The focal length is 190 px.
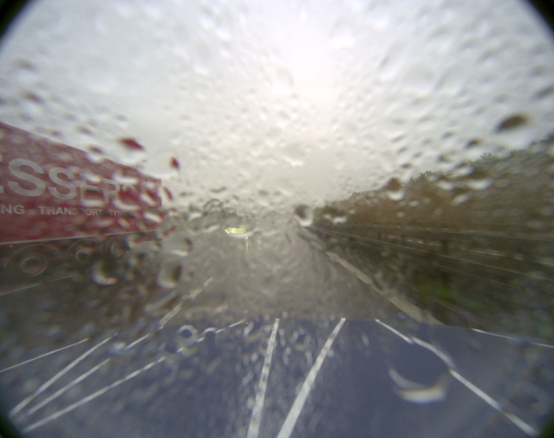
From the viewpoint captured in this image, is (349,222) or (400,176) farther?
(349,222)

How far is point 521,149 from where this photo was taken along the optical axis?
93.5 feet

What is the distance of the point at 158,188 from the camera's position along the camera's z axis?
10.5m

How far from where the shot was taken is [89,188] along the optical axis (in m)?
6.67

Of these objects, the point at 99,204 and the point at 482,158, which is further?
the point at 482,158

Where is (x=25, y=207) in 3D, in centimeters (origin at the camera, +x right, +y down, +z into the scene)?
(-652, -36, 502)

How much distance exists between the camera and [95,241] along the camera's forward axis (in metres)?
6.66

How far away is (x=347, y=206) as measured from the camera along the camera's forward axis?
1118cm

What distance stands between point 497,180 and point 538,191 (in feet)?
1.52

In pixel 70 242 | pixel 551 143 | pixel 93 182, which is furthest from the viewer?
pixel 551 143

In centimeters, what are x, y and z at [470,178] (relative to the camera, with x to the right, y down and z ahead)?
(401, -89, 405)

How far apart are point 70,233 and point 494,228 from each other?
36.6 ft

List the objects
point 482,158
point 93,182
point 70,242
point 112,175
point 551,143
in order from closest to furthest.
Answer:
1. point 70,242
2. point 93,182
3. point 112,175
4. point 551,143
5. point 482,158

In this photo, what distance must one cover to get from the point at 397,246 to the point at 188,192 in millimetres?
13021

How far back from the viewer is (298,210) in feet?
12.0

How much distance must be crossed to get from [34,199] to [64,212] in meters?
0.76

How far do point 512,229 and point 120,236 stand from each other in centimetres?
1159

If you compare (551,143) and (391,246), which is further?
(551,143)

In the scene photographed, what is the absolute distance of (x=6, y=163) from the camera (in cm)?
468

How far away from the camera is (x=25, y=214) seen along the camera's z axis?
198 inches

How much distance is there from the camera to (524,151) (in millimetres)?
29048

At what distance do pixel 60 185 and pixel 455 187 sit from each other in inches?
411

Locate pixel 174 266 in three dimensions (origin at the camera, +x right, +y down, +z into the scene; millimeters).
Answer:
(-3894, 1695, 7336)
